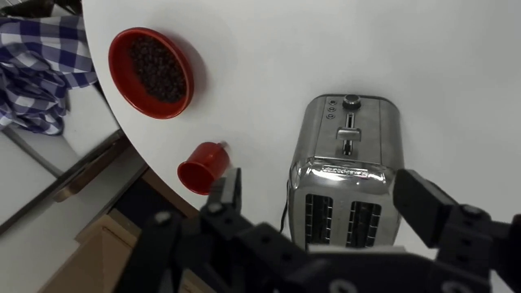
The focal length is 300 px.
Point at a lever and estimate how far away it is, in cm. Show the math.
Location: (349, 134)
Edge pixels: (337, 133), (361, 135)
Apparent size = √((361 − 337)² + (135 − 133)²) = 24 px
Actual size ≈ 3.2 cm
Depth = focal length × actual size / apparent size = 300 × 3.2 / 24 = 40.0 cm
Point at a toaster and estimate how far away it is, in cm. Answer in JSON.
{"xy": [343, 191], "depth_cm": 38.2}
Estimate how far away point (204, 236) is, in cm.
11.1
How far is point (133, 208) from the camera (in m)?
1.086
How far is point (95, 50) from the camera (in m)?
0.620
